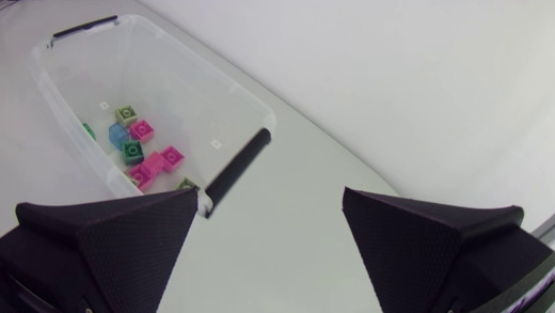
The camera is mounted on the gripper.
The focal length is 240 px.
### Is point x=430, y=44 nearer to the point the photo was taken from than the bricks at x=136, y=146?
no

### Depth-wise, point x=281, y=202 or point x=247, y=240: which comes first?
point x=247, y=240

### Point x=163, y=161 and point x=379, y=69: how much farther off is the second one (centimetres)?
17.4 cm

